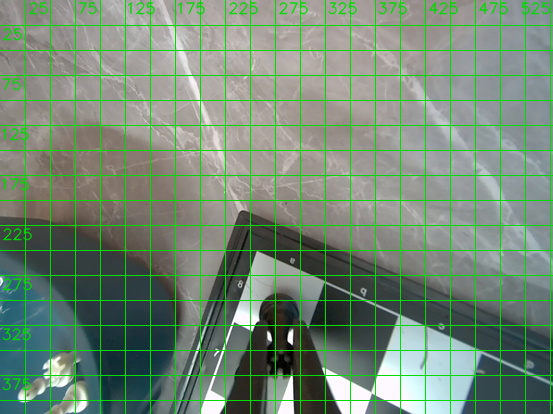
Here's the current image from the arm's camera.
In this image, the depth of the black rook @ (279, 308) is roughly 103mm.
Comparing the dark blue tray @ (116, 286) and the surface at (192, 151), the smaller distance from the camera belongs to the dark blue tray @ (116, 286).
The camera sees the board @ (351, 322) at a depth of 110mm.
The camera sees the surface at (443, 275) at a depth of 122mm.
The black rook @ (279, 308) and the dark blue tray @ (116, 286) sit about 77mm from each other.
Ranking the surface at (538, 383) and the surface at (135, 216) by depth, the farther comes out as the surface at (135, 216).
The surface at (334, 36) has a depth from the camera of 135mm.
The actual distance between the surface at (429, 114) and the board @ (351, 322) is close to 111mm.
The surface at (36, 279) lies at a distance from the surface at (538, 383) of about 200mm.
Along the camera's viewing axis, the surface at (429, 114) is 125mm out.
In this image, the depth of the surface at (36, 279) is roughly 86mm.
